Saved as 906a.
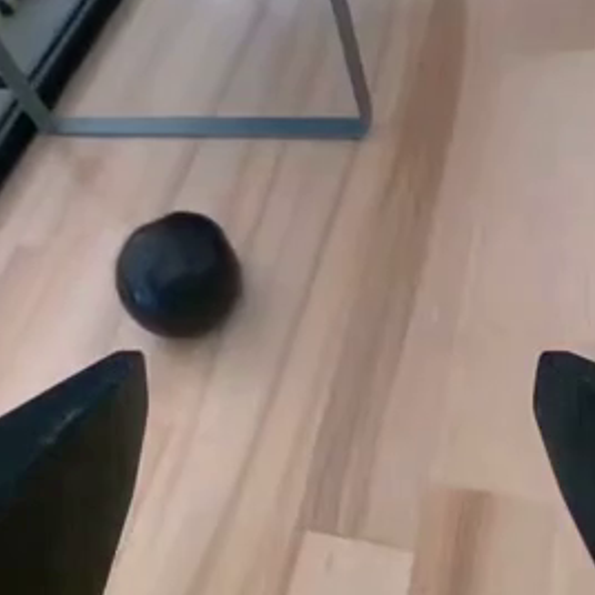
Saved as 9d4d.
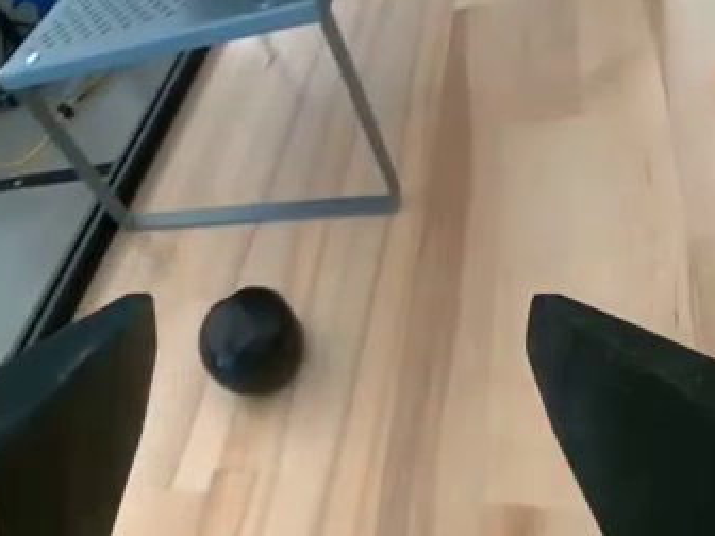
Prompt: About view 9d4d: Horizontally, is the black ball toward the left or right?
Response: left

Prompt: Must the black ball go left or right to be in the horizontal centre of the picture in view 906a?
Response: right

